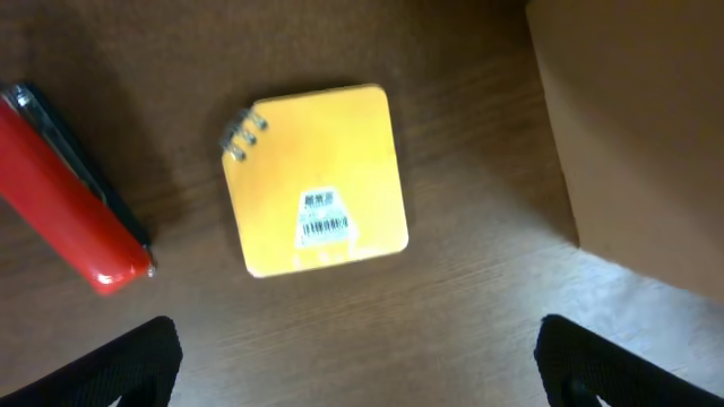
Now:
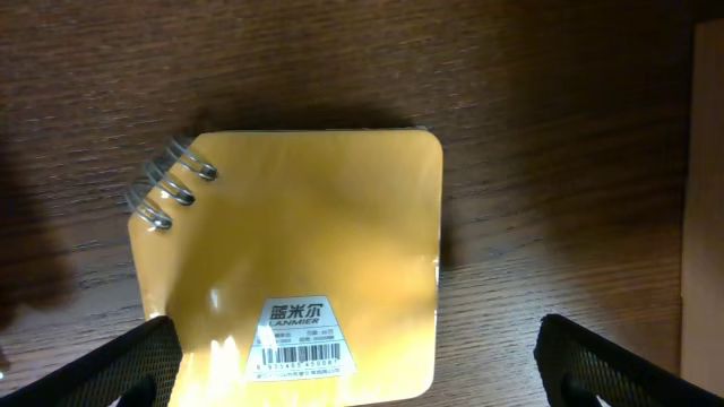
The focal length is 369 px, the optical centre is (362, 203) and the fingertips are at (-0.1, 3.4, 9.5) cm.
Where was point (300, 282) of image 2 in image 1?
[319, 180]
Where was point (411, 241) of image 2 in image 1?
[377, 150]
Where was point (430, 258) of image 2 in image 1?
[390, 159]
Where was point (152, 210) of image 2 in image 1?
[235, 148]
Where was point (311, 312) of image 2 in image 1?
[327, 198]
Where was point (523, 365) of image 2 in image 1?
[470, 233]
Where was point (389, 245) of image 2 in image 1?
[365, 154]
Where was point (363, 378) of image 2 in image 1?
[363, 239]
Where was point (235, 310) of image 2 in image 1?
[285, 201]
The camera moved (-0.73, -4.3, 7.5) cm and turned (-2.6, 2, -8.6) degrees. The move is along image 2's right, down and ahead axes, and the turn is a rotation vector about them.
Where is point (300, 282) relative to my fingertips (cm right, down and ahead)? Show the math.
Match in image 1: (319, 180)
Lens distortion: small
With the camera's turn undone = (319, 180) rotated by (2.6, -2, 8.6) degrees = (311, 156)
Parallax in y = 156 - 282 = -126 px
Pixels from centre = 156 - 203 = -47 px
Depth = (focal length · move down - pixels from centre · move ahead) / parallax = (369 · (-4.3) - (-47) · 7.5) / (-126) = (-1586.7 - (-352.5)) / (-126) = -1234.2 / (-126) = 9.8 cm
Right of the camera = (x - centre x) · depth / focal length = (300 - 362) · 9.8 / 369 = -1.6 cm
Down from the camera = (y - centre y) · depth / focal length = (282 - 203) · 9.8 / 369 = 2.1 cm
From the fingertips = (right, down, depth) - fingertips = (-1.6, 2.1, 9.8) - (-0.1, 3.4, 9.5) = (-1.5, -1.3, 0.3) cm
Would closing now pinch that exact spot? maybe
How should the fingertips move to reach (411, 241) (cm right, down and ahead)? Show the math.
Match in image 1: (377, 150)
Lens distortion: small
With the camera's turn undone = (377, 150) rotated by (2.6, -2, 8.6) degrees = (373, 135)
Parallax in y = 135 - 241 = -106 px
Pixels from centre = 135 - 203 = -68 px
Depth = (focal length · move down - pixels from centre · move ahead) / parallax = (369 · (-4.3) - (-68) · 7.5) / (-106) = (-1586.7 - (-510)) / (-106) = -1076.7 / (-106) = 10.2 cm
Right of the camera = (x - centre x) · depth / focal length = (411 - 362) · 10.2 / 369 = 1.4 cm
Down from the camera = (y - centre y) · depth / focal length = (241 - 203) · 10.2 / 369 = 1.1 cm
From the fingertips = (right, down, depth) - fingertips = (1.4, 1.1, 10.2) - (-0.1, 3.4, 9.5) = (1.5, -2.3, 0.7) cm
Would closing now pinch that exact spot? no
